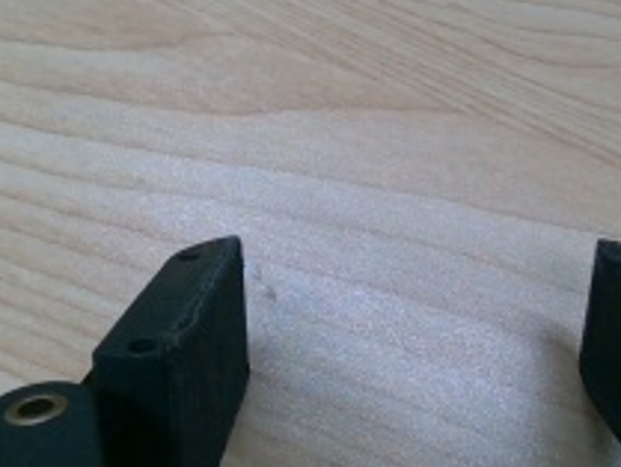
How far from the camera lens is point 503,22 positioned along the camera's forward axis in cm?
14.7

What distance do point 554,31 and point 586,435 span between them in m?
0.092

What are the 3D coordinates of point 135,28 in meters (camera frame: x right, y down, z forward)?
(-0.040, -0.047, 0.153)

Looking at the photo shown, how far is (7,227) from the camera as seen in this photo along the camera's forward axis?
0.413 feet

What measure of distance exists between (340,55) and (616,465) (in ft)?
0.325

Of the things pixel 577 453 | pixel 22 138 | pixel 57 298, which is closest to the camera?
pixel 577 453

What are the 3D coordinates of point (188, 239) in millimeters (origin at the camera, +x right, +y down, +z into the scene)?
(-22, 1, 121)

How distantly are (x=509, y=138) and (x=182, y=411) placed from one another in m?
0.090

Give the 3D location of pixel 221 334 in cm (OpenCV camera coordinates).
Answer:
(-1.1, 1.3, 8.2)

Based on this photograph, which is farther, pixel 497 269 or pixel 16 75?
pixel 16 75

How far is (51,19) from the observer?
15.7cm

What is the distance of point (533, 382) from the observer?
10.2cm

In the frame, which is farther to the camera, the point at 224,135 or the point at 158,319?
the point at 224,135

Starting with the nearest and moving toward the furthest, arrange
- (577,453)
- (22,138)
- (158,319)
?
(158,319) → (577,453) → (22,138)

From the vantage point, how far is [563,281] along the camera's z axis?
0.111 meters

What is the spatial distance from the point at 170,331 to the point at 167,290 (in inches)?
0.43

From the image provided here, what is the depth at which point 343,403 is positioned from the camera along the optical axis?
0.337ft

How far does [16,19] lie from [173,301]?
0.366 feet

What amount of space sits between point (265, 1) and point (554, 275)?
0.304 feet

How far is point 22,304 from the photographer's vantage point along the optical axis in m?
0.117

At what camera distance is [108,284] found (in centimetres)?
11.8

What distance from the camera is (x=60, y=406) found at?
0.220 ft
